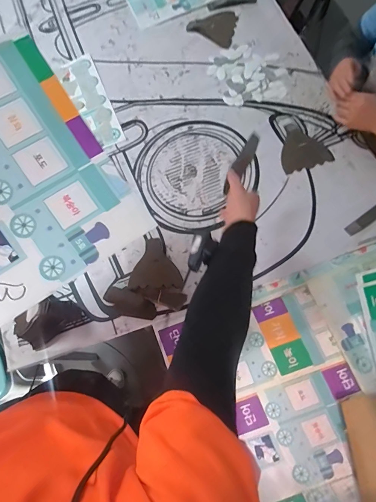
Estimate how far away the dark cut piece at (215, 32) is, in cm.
105.8
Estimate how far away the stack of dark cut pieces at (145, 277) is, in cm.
84.5
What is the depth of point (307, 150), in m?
0.91
